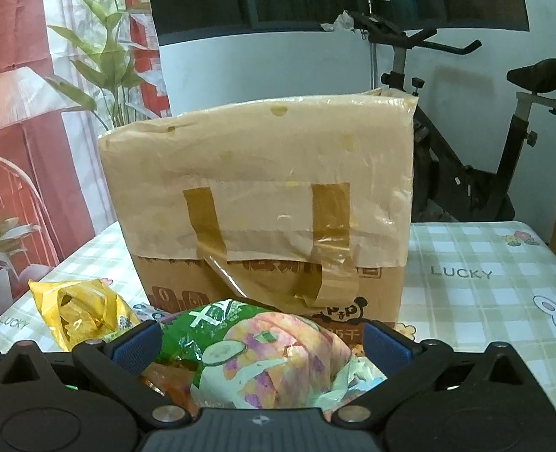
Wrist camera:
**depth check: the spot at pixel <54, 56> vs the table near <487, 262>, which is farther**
The spot at pixel <54, 56>

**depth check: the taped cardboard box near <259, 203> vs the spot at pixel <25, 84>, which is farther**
The spot at pixel <25, 84>

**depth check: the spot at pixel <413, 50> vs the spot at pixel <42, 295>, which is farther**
The spot at pixel <413, 50>

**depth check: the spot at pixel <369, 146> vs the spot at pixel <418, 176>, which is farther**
The spot at pixel <418, 176>

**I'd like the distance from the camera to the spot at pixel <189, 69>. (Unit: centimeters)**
~110.6 cm

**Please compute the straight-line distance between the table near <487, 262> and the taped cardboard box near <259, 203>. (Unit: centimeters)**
~34.4 cm

